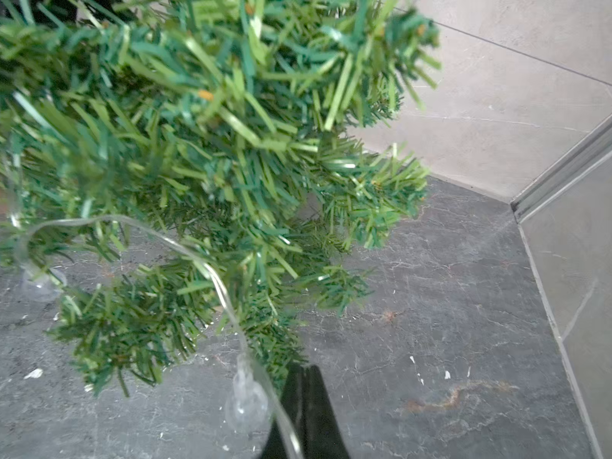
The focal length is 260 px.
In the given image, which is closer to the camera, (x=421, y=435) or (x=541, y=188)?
(x=421, y=435)

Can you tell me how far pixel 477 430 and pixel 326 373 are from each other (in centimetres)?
19.1

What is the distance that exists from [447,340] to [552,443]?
152 millimetres

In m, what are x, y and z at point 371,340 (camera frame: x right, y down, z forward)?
(0.085, 0.136, 0.334)

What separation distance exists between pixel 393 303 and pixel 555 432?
23.9 cm

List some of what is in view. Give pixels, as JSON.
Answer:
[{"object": "clear-bulbed transparent string light", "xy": [193, 253]}]

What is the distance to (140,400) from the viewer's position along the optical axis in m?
0.25

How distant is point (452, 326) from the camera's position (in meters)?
0.37

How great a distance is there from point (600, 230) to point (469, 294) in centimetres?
26.8

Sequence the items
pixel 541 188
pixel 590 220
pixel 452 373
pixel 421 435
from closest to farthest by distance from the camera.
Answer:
pixel 421 435, pixel 452 373, pixel 590 220, pixel 541 188

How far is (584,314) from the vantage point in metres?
0.43

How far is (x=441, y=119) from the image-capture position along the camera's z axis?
19.57 inches

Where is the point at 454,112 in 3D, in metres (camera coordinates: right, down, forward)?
(0.282, -0.207, 0.483)

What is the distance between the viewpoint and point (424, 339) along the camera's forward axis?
35.1cm

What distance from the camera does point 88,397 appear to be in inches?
9.73

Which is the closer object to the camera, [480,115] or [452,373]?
[452,373]

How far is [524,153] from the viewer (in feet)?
1.65

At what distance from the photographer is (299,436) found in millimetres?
62
